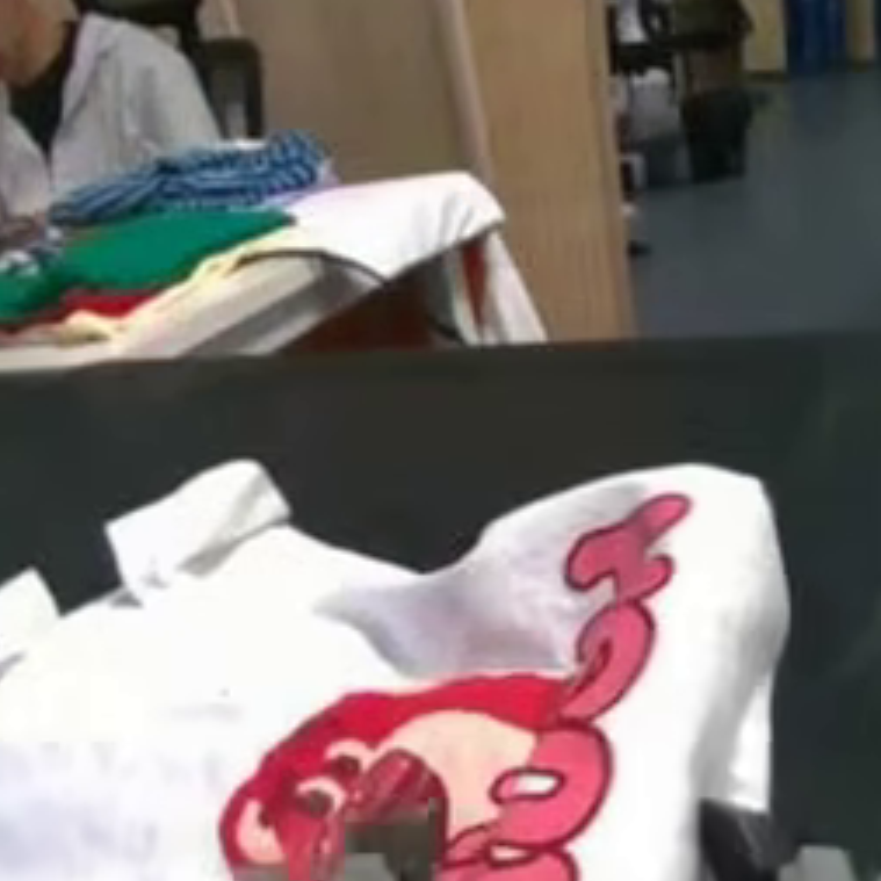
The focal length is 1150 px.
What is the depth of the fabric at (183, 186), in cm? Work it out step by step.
Actual size ≈ 29.6 cm
Endpoints: (49, 213), (326, 158)
Size in the image = sqrt((326 - 49)^2 + (213 - 158)^2) = 282 px
Depth = focal length * actual size / size in the image = 1150 * 29.6 / 282 = 120.7 cm
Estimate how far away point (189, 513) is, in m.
0.39
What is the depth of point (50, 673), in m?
0.30
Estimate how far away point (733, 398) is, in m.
0.50
